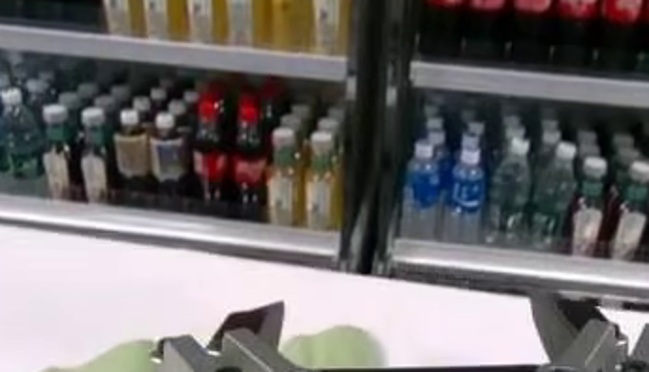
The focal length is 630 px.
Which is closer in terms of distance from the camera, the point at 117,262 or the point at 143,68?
the point at 117,262

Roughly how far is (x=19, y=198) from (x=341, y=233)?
61.1 centimetres

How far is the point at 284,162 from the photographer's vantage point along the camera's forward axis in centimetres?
114.9

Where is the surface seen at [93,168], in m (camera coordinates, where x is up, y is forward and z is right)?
(0.034, 1.222, -0.428)

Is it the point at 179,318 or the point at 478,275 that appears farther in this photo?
the point at 478,275

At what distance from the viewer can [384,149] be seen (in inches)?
40.29

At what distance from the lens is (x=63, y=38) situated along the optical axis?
43.33 inches

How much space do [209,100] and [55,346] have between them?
2.903 feet

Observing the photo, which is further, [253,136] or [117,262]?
[253,136]

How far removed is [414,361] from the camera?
0.999ft

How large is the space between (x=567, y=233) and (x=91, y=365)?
0.966 m

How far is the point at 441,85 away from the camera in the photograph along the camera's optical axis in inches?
39.31

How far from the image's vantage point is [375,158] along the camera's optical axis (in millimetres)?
1041

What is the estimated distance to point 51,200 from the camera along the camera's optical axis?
1229mm

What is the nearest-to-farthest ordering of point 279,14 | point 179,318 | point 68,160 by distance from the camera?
point 179,318, point 279,14, point 68,160

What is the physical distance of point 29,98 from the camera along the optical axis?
123.2cm

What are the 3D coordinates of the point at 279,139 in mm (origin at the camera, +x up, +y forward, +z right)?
(82, 1130, -77)

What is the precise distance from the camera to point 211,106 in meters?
1.150

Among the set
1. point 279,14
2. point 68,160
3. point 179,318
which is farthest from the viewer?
point 68,160

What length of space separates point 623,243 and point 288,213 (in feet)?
2.001

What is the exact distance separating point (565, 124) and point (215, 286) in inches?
39.40

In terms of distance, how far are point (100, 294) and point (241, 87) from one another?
0.944 metres

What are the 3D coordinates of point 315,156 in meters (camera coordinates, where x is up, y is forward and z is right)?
(0.053, 1.132, -0.014)
